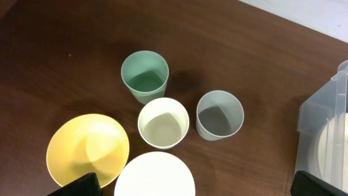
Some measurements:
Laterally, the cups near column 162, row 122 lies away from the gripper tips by 6.7 centimeters to the left.
